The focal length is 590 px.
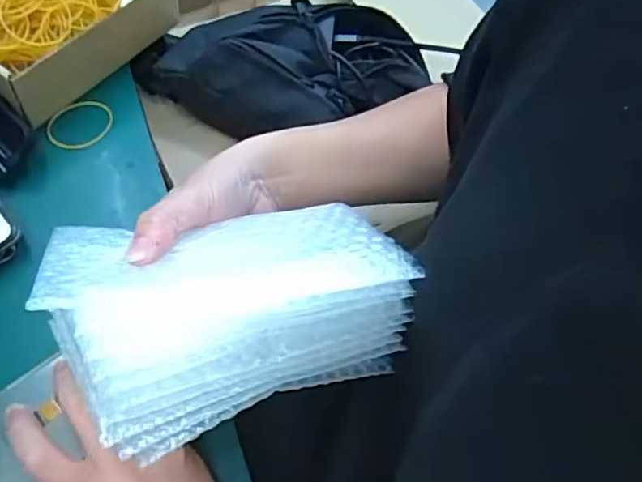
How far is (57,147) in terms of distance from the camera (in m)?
0.487

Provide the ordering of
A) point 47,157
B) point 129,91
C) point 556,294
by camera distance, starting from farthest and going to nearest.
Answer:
point 129,91 → point 47,157 → point 556,294

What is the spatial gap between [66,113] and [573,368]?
452 mm

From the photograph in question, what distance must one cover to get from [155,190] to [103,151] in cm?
6.3

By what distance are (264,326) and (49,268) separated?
0.111 meters

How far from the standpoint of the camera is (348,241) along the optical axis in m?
0.322

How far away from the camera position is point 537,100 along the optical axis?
269mm

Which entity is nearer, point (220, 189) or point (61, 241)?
point (61, 241)

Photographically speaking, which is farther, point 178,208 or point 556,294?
point 178,208

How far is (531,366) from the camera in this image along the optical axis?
242 mm

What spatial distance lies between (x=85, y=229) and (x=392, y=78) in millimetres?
344

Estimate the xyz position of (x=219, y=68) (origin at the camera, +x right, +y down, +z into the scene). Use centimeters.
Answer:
(-9.4, -15.9, 53.1)

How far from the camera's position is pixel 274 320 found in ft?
0.970

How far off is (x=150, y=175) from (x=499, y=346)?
0.337 m

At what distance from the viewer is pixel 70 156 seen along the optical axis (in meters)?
0.486

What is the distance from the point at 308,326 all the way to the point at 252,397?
0.046m

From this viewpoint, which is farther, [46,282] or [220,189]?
[220,189]

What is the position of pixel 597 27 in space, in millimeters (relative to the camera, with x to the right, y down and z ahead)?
(106, -83, 245)

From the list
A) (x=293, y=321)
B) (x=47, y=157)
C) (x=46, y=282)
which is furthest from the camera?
(x=47, y=157)

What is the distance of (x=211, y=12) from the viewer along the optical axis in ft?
3.951

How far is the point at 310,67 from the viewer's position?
55.4cm

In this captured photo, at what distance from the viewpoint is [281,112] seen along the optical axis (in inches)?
20.80

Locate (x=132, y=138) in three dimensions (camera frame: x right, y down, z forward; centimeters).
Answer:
(-17.1, -9.3, 51.3)
